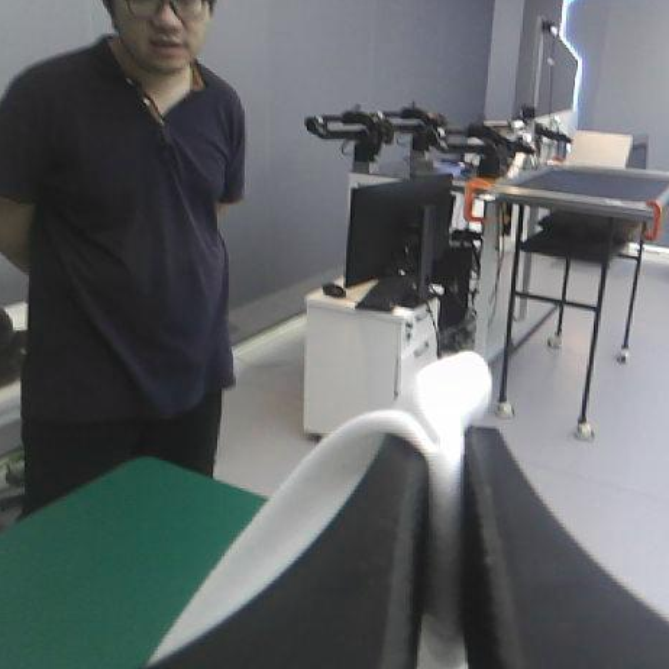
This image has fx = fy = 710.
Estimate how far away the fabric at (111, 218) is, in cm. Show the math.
Real span ≈ 65.2 cm
Edges: (111, 54), (111, 419)
Span in pixels = 419 − 54 = 365 px
Distance = focal length × real span ÷ span in pixels = 710 × 65.2 ÷ 365 = 126.8 cm
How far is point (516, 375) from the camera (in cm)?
353.4
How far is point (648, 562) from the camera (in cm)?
222.9
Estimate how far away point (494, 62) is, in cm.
537.9
